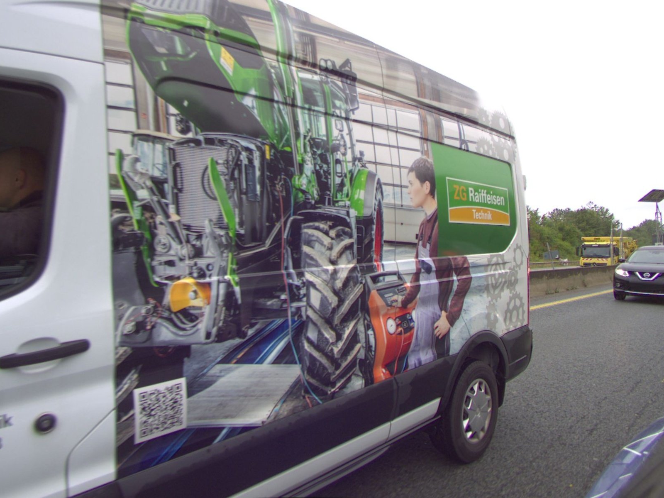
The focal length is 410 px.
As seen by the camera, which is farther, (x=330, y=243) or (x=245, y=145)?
(x=330, y=243)

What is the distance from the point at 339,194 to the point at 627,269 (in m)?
14.2

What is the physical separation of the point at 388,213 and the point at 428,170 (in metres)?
0.50

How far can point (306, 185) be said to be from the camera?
1.84 meters

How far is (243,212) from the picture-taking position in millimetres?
1717

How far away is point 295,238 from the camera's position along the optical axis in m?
1.88

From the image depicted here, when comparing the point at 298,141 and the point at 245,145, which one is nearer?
the point at 245,145

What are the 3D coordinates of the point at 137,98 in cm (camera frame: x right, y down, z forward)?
(-72, -53, 146)

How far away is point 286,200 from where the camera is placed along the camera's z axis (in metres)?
1.67

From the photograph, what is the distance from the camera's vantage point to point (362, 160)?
83.7 inches

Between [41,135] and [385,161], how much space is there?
59.7 inches

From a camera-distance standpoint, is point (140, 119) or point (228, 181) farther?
point (228, 181)

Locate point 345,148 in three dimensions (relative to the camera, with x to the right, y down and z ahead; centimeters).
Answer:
(6, -48, 205)

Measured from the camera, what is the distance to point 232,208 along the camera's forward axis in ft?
4.79

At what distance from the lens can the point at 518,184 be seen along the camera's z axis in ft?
11.7

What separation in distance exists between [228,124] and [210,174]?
217 mm

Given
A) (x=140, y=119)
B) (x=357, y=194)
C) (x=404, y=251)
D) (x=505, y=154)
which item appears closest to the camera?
(x=140, y=119)

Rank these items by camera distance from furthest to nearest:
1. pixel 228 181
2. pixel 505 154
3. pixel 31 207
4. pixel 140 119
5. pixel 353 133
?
pixel 505 154
pixel 353 133
pixel 228 181
pixel 140 119
pixel 31 207

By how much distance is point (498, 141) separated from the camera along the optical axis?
3.33m

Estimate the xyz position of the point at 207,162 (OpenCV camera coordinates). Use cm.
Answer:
(-45, -30, 145)

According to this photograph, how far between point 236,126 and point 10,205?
0.80 meters

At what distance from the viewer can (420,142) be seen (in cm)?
259

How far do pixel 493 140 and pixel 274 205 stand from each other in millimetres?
2304
